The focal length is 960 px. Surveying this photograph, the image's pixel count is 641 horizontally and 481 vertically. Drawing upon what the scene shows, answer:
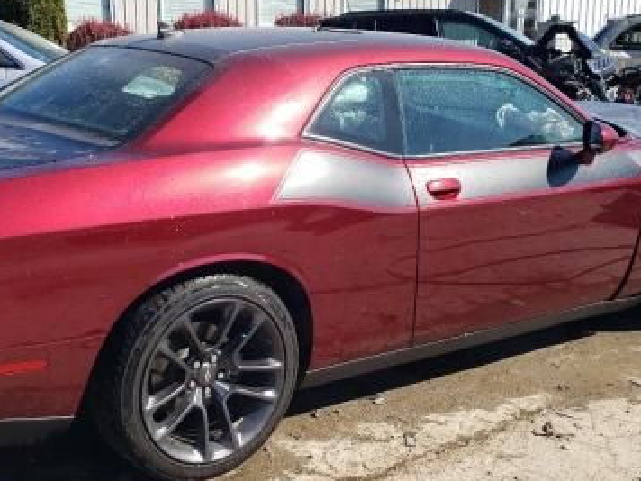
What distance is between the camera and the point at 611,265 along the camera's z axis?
180 inches

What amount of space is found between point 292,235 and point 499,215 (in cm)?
104

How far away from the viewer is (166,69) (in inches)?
145

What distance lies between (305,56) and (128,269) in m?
1.20

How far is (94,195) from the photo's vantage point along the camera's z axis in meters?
2.95

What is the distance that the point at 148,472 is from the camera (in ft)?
10.6

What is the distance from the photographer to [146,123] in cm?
333

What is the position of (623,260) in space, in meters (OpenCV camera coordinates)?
(1.43, 0.09, 4.62)

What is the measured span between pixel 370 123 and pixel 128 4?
1364cm

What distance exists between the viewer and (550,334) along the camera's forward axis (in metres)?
5.10

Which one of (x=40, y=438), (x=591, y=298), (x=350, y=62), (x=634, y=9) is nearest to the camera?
(x=40, y=438)

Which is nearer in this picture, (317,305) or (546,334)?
(317,305)

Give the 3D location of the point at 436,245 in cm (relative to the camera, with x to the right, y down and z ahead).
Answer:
(45, 2, 378)

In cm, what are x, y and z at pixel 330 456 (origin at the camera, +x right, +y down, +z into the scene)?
(4, 81, 361)

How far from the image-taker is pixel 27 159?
3.10 meters

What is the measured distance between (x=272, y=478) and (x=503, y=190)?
1513mm

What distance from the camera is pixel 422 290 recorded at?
3803 millimetres

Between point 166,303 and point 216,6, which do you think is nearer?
point 166,303

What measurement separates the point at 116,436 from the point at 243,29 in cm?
197

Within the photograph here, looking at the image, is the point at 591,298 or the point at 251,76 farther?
the point at 591,298

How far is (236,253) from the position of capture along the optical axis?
3216 mm

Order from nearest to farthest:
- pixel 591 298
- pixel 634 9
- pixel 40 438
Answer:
pixel 40 438
pixel 591 298
pixel 634 9

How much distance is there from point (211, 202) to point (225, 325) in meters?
0.43
